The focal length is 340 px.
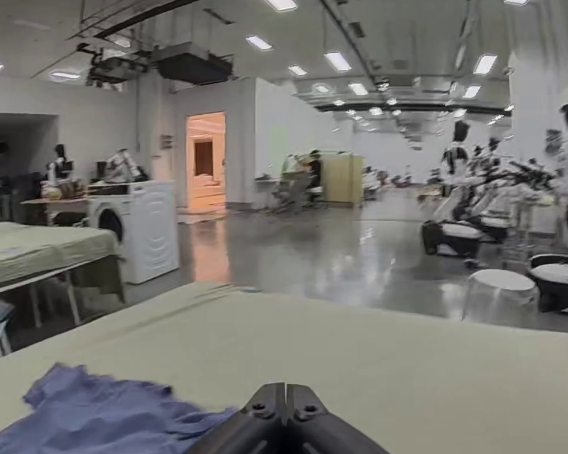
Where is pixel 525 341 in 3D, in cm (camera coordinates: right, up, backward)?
(70.2, -32.0, -77.6)

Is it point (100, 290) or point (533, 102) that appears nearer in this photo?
point (100, 290)

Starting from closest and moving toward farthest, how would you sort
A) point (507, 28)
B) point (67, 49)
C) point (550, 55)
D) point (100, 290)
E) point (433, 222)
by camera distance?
point (100, 290) < point (433, 222) < point (550, 55) < point (507, 28) < point (67, 49)

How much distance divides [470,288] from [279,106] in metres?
7.510

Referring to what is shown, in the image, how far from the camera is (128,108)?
7.460 metres

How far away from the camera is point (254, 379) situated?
66.9 cm

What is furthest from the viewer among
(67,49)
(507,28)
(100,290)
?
(67,49)

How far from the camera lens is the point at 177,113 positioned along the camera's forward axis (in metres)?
8.176

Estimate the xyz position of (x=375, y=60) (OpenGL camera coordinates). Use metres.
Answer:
(2.485, 4.601, -8.359)

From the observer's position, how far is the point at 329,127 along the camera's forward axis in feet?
28.171

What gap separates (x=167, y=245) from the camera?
295.5 centimetres

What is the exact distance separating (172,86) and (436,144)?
22.060ft

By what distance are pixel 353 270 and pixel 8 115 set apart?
23.192 feet

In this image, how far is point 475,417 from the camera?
19.75 inches

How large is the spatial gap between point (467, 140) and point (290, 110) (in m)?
5.541

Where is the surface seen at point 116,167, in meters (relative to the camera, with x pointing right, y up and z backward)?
(-1.425, 0.522, -2.642)

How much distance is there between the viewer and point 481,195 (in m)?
4.610

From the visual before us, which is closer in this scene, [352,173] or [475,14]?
[475,14]

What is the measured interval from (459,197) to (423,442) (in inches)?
145.86

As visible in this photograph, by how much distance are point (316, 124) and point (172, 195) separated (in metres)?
6.334

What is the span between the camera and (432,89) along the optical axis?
7.912 metres

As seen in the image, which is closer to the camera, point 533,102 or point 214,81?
point 533,102

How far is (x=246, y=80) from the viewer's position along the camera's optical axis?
739.4 cm
